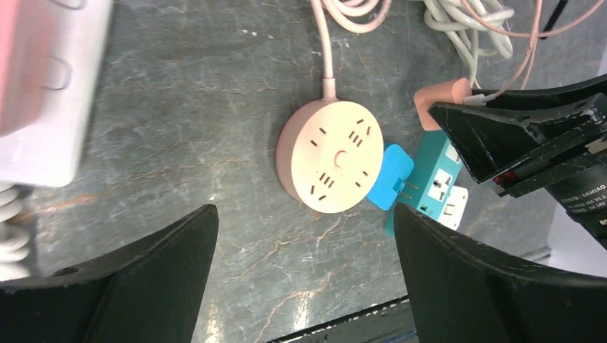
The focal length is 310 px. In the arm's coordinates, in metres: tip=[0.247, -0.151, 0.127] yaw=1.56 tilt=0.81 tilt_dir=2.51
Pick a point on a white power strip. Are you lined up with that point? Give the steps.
White power strip: at (41, 149)
Going straight down, the gripper lands at: (227, 164)
Gap right in the picture ≈ -0.108 m
Gap up in the picture ≈ 0.028 m
Picture right, in the arm's axes = (cos(yaw), sin(yaw)) = (cos(1.56), sin(1.56)) = (0.011, 1.000)
Picture up, in the arm's axes = (-sin(yaw), cos(yaw)) = (-1.000, 0.011)
Move = gap right × picture right + gap up × picture up = -0.108 × (0.011, 1.000) + 0.028 × (-1.000, 0.011) = (-0.029, -0.108) m
Target = tip + move = (0.247, -0.151) + (-0.029, -0.108) = (0.218, -0.259) m
Length of the move = √((-0.029)² + (-0.108)²) = 0.112 m
Lined up (within 0.02 m)? 0.112 ≥ 0.02, so no
